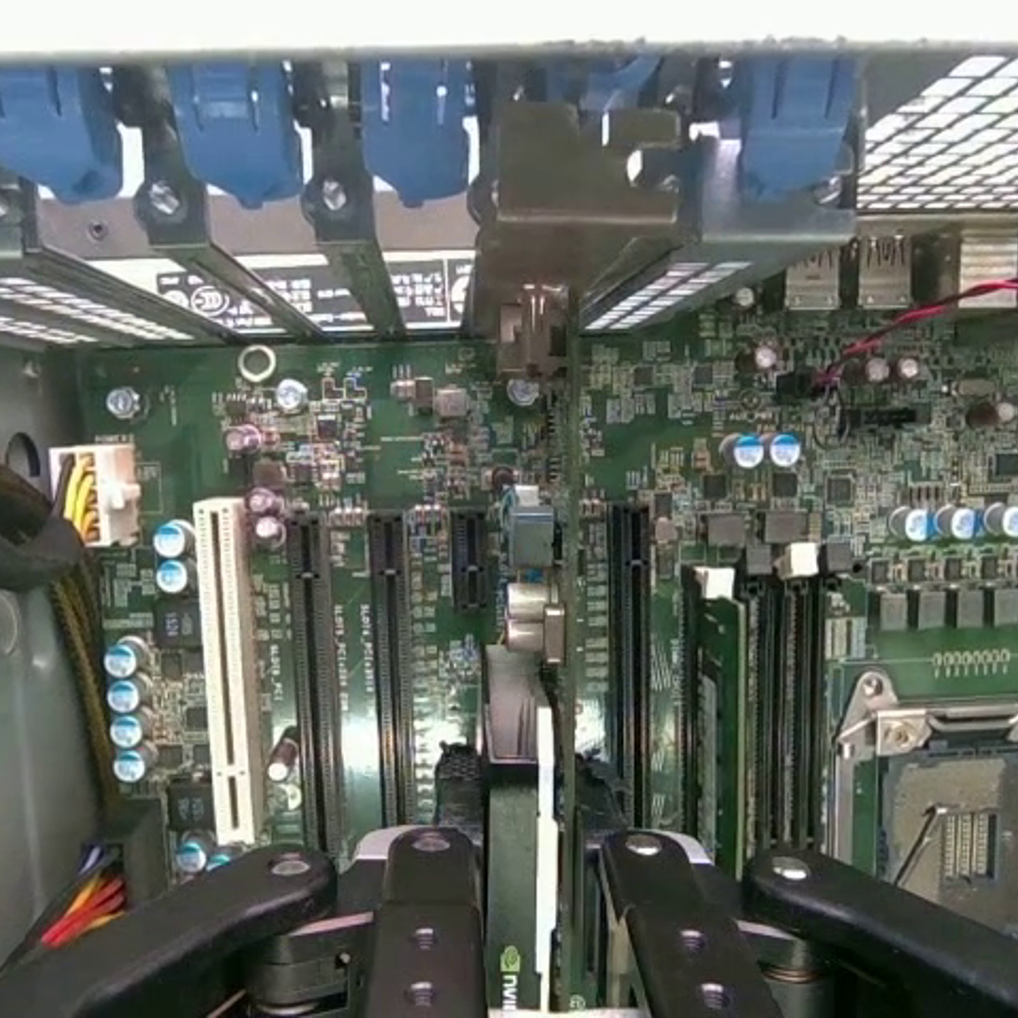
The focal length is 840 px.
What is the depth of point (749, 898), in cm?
9.7
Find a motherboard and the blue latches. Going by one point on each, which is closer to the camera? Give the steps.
Motherboard: at (995, 510), depth ≈ 21.8 cm
Blue latches: at (230, 117), depth ≈ 8.7 cm
Depths: 8.7 < 21.8
Closer to the camera: blue latches
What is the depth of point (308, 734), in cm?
21.8
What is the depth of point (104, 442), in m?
0.21
